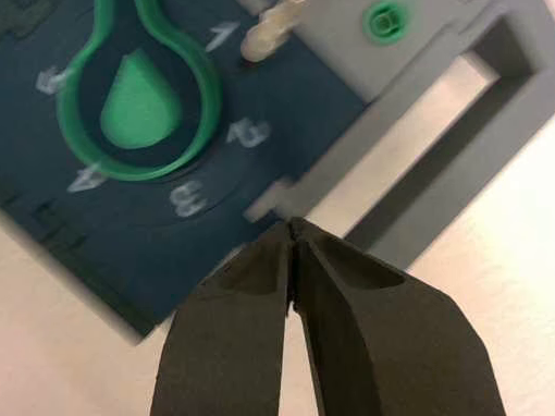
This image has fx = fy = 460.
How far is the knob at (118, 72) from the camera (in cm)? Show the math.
Actual span ~ 4.4 cm
Edge pixels: (58, 109), (183, 32)
Span in the image = sqrt((183 - 58)**2 + (109 - 32)**2) = 147 px
Depth = focal length * actual span / span in the image = 460 * 4.4 / 147 = 13.8 cm
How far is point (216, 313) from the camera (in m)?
0.078
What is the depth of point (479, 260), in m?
0.233
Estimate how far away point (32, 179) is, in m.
0.140
